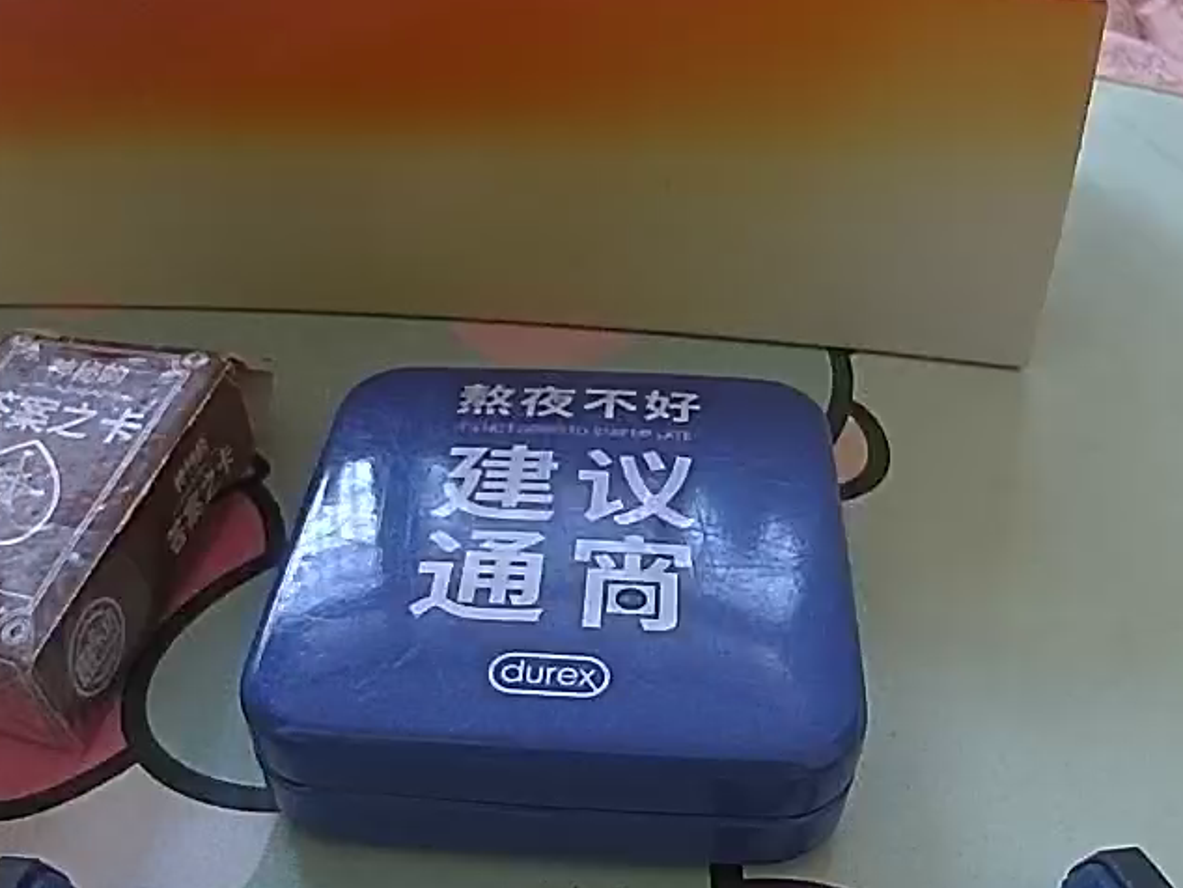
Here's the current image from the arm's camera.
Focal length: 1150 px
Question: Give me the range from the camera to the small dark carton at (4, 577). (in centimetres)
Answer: Approximately 12.6cm.

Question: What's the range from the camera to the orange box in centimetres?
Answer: Approximately 16.0cm.

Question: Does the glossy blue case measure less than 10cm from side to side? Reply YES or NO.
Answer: YES.

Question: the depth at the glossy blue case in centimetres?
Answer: Approximately 11.9cm.

